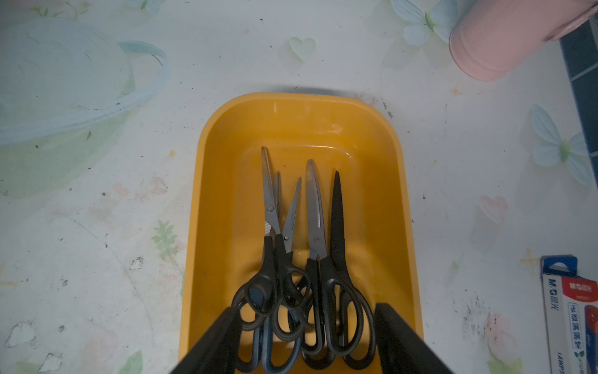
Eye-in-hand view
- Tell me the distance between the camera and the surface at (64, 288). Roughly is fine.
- 191 millimeters.
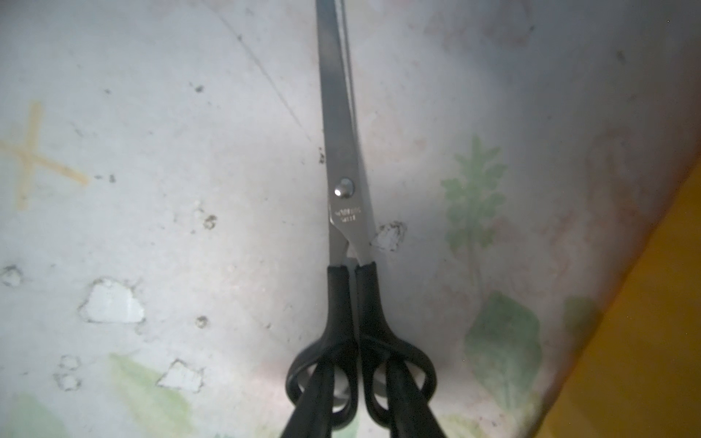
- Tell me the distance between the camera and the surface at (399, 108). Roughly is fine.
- 77 millimeters.
